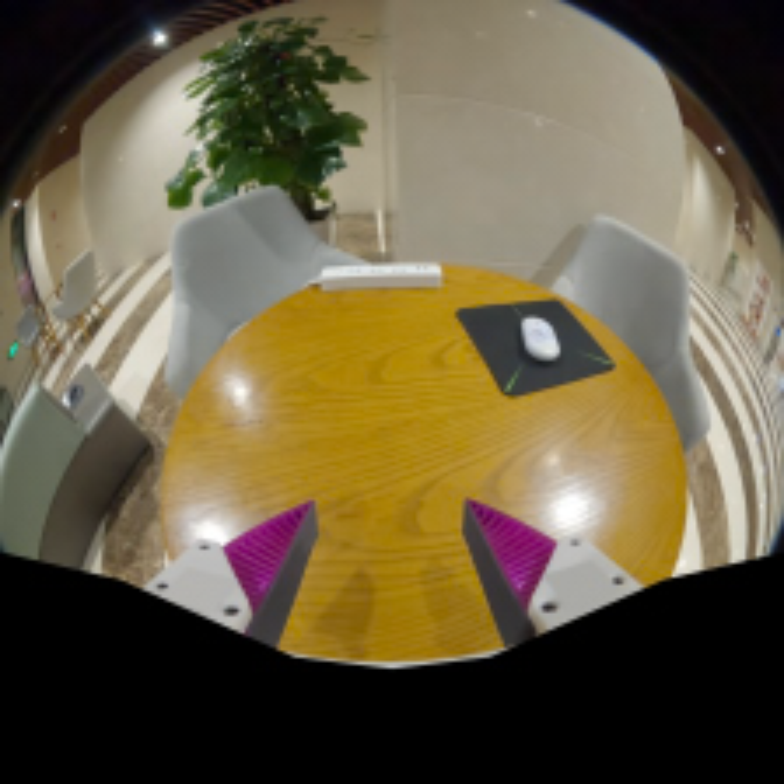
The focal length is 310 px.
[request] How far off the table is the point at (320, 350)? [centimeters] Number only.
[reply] 0.0
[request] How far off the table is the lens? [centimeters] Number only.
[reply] 32.1
